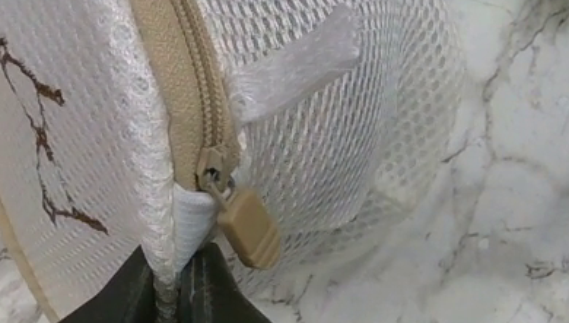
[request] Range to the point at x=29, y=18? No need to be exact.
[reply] 13cm
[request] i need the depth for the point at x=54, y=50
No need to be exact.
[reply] 13cm
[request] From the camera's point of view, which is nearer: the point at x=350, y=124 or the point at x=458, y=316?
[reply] the point at x=350, y=124
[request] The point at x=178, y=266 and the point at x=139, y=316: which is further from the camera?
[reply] the point at x=178, y=266
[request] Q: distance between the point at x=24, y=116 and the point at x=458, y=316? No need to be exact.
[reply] 24cm
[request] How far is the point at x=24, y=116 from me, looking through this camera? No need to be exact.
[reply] 15cm
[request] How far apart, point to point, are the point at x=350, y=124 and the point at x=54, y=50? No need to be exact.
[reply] 7cm
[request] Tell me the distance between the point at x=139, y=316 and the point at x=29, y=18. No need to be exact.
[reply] 7cm
